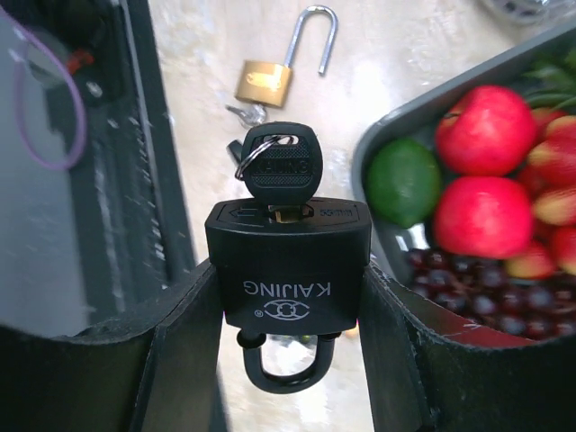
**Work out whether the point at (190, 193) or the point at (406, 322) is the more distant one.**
The point at (190, 193).

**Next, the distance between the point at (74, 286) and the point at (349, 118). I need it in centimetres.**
38.5 cm.

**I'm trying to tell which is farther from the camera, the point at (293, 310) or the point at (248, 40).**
The point at (248, 40).

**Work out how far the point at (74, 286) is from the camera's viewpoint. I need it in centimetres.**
43.1 cm.

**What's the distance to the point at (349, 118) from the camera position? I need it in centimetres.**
38.4 cm.

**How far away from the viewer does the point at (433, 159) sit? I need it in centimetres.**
31.5 cm.

